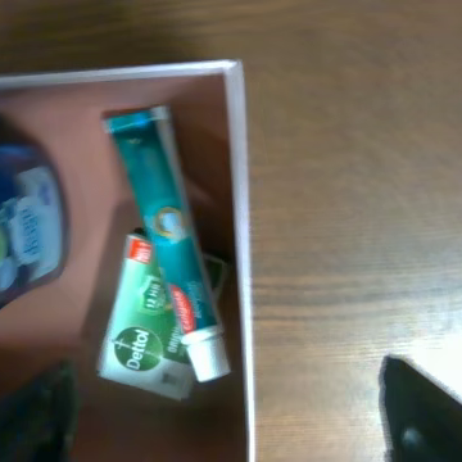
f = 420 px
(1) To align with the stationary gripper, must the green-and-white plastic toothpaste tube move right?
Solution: yes
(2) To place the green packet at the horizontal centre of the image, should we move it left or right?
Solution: right
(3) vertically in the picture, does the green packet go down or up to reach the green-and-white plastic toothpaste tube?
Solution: up
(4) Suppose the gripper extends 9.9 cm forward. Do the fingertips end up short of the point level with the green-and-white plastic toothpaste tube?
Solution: yes
